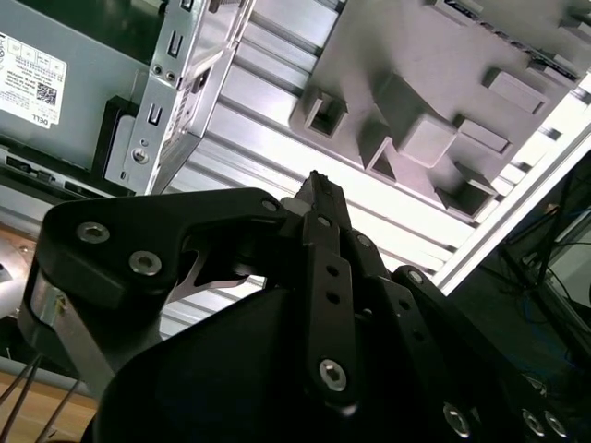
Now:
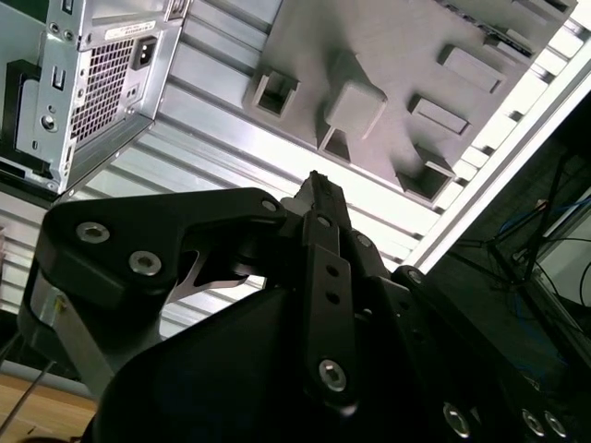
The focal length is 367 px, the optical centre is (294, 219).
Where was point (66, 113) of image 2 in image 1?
[158, 146]
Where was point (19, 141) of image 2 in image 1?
[108, 171]
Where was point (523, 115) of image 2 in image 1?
[560, 134]
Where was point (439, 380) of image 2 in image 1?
on the gripper
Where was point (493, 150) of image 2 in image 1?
[530, 167]
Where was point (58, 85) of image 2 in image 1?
[153, 121]
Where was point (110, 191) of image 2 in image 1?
hidden
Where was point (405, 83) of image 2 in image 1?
[449, 104]
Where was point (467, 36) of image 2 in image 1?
[512, 60]
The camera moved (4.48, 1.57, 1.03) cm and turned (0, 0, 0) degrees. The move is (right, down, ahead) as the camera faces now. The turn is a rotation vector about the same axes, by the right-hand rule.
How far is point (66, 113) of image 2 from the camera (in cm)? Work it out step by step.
Match in image 1: (158, 146)
Lens distortion: small
Corrected for the turn = (158, 146) rotated by (0, 0, 0) degrees = (158, 146)
Disparity in x = 158 - 66 = 92 px
Pixels from centre = 158 - 294 = -136 px
Depth = (focal length · move right - pixels from centre · move ahead) / disparity = (367 · 4.48 - (-136) · 1.03) / 92 = (1644.16 - (-140.08)) / 92 = 1784.24 / 92 = 19.4 cm
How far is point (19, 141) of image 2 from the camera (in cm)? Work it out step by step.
Match in image 1: (108, 171)
Lens distortion: small
Corrected for the turn = (108, 171) rotated by (0, 0, 0) degrees = (108, 171)
Disparity in x = 108 - 19 = 89 px
Pixels from centre = 108 - 294 = -186 px
Depth = (focal length · move right - pixels from centre · move ahead) / disparity = (367 · 4.48 - (-186) · 1.03) / 89 = (1644.16 - (-191.58)) / 89 = 1835.74 / 89 = 20.6 cm
